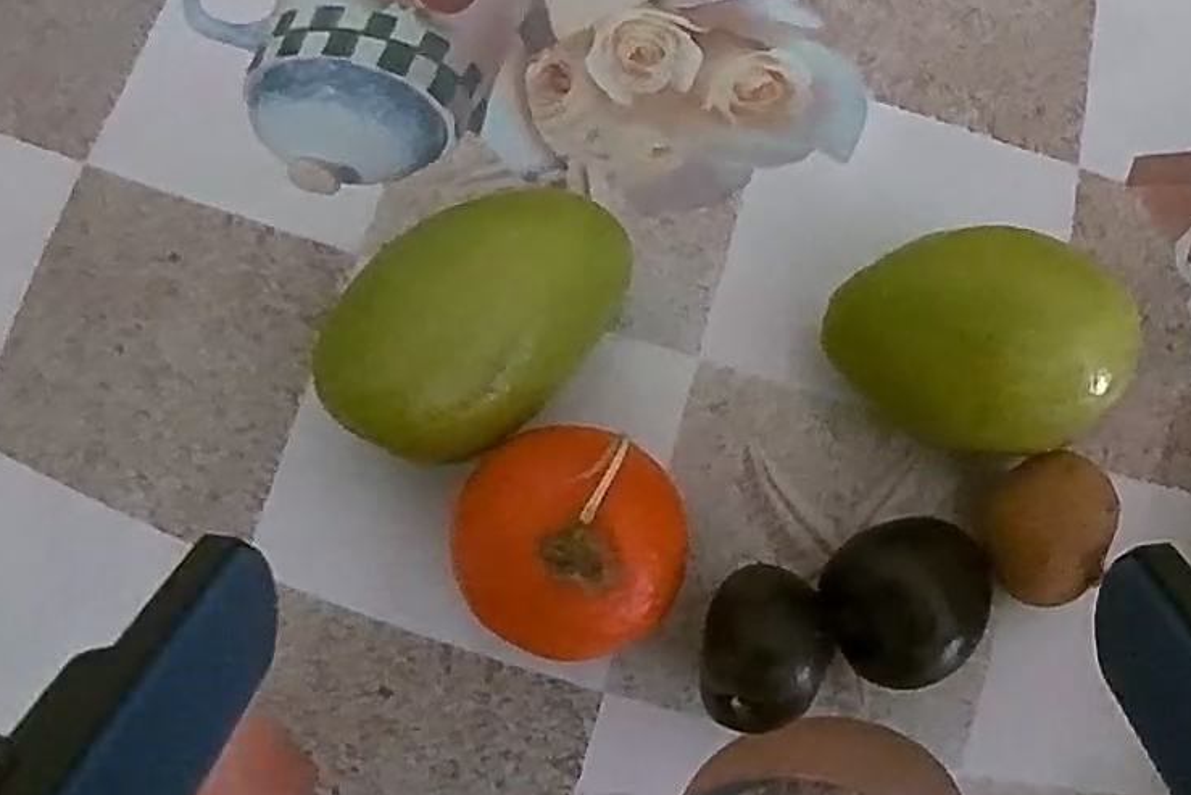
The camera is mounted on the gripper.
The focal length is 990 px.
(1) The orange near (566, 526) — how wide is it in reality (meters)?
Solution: 0.034 meters
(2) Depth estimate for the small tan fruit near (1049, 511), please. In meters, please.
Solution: 0.148 meters
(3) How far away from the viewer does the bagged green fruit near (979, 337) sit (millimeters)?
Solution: 147 millimeters
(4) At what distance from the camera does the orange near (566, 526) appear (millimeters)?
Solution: 133 millimeters
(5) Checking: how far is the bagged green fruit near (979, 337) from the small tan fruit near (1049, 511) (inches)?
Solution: 1.3 inches
